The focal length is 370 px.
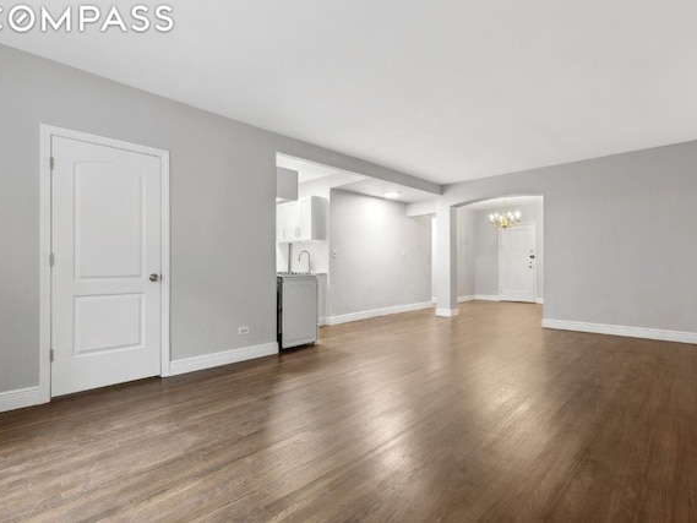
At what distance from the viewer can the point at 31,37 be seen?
2.69 m

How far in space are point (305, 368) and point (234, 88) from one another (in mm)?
2729

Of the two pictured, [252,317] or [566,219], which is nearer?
[252,317]

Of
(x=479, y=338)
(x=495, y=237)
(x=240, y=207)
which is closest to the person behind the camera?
(x=240, y=207)

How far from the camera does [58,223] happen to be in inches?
119

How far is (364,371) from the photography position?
361cm

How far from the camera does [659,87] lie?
317 centimetres

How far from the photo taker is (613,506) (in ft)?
5.04

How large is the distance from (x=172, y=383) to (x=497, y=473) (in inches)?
109

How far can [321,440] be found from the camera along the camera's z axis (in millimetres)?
2209

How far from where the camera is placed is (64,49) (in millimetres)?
2837

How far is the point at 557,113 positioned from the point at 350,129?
221 cm

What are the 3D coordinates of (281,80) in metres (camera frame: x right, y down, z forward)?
(-0.57, -1.54, 3.18)

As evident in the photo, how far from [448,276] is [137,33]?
19.9 ft

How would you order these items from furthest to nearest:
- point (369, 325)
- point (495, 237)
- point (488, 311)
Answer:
1. point (495, 237)
2. point (488, 311)
3. point (369, 325)

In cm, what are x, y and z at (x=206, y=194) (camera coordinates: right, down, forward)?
(-144, -68, 384)

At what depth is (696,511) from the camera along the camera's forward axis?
4.89 feet

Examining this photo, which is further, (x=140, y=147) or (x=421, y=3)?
(x=140, y=147)

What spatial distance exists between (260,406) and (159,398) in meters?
0.86

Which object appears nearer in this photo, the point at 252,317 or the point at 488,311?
the point at 252,317

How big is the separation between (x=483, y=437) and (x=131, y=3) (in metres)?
3.39

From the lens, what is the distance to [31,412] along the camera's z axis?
9.05 ft

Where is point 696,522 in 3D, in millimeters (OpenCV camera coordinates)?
(1398, 1048, 1426)
